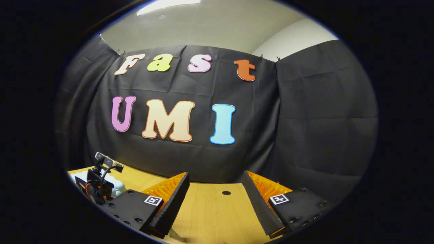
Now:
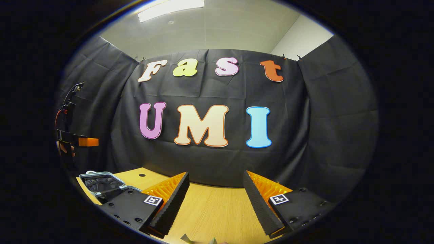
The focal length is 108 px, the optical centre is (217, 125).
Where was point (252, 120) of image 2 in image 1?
[217, 117]
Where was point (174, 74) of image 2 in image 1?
[148, 68]
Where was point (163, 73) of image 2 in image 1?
[138, 66]
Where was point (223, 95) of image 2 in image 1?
[192, 91]
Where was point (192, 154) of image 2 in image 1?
[157, 147]
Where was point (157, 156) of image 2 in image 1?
[127, 149]
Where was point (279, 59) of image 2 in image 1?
[256, 59]
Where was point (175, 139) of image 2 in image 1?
[143, 133]
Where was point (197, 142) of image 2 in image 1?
[163, 136]
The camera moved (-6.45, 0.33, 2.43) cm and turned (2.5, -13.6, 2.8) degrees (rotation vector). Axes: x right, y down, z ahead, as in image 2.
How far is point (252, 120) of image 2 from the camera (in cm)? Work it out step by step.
Same point in image 1: (217, 117)
Lens distortion: small
With the camera's turn undone = (217, 117) rotated by (-2.5, 13.6, -2.8) degrees = (243, 121)
Shift in x = 243 - 252 = -9 px, too small to triangulate
Estimated depth ≈ 68.4 cm
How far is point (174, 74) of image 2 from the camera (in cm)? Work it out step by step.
Same point in image 1: (148, 68)
Lens distortion: too large to triangulate
Estimated depth ≈ 79.3 cm
